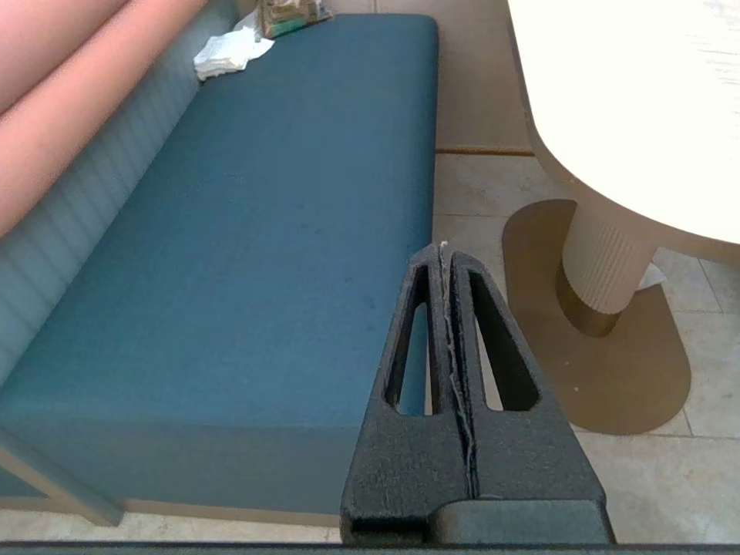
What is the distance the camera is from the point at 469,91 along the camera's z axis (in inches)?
61.95

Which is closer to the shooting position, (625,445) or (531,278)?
(625,445)

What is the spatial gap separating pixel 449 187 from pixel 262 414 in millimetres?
1196

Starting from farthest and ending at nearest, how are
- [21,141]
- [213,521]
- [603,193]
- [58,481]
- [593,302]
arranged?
[593,302] > [213,521] > [58,481] > [21,141] > [603,193]

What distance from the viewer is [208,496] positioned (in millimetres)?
787

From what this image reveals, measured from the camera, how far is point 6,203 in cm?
55.9

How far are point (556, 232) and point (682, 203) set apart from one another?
1122mm

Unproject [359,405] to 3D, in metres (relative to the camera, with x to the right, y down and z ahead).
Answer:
(-0.011, 0.146, 0.573)

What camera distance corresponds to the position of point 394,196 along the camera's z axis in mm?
813

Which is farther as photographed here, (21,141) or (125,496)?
(125,496)

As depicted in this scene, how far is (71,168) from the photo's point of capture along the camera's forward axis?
0.730 m

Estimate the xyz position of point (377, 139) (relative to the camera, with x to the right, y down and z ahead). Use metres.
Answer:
(0.015, -0.252, 0.927)

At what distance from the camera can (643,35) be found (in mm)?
544

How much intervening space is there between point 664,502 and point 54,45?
123.0 centimetres

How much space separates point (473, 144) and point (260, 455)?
1373 millimetres

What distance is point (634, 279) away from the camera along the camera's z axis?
103.6 centimetres

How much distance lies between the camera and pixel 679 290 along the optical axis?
129.2 cm

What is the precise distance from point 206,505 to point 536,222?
1.119 m

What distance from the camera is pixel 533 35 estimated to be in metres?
0.546

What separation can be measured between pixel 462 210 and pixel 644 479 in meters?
0.872

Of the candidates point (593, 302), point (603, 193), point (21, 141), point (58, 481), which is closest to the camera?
point (603, 193)

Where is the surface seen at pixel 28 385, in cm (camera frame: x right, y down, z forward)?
(-40.0, 12.6, 60.9)

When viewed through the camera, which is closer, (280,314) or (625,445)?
(280,314)
